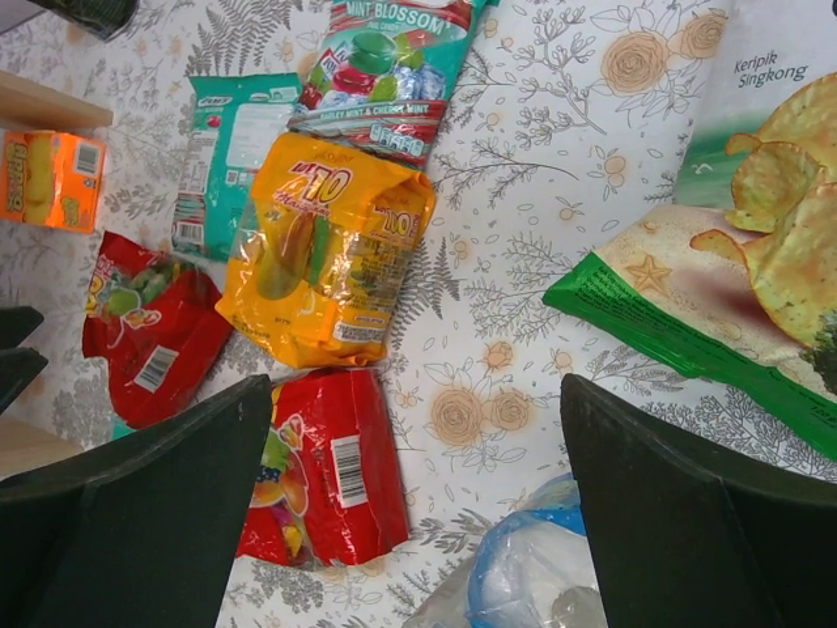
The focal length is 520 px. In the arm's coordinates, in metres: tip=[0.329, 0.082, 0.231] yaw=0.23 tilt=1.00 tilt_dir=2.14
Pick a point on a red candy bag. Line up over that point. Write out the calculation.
Red candy bag: pixel (158, 330)
Spot straight below the gripper: (570, 362)
Offset right in the picture ≈ -0.333 m
Offset up in the picture ≈ 0.025 m
Picture right, in the arm's axes = (cos(yaw), sin(yaw)) = (cos(0.23), sin(0.23)) = (0.974, 0.228)
Picture up, in the arm's axes = (-sin(yaw), cos(yaw)) = (-0.228, 0.974)
Move = offset right × picture right + offset up × picture up = -0.333 × (0.974, 0.228) + 0.025 × (-0.228, 0.974) = (-0.330, -0.052) m
New position = tip + move = (0.329, 0.082) + (-0.330, -0.052) = (-0.001, 0.030) m
Length of the move = √((-0.330)² + (-0.052)²) = 0.334 m
Lined up to begin with (within 0.02 m)? 0.334 ≥ 0.02, so no
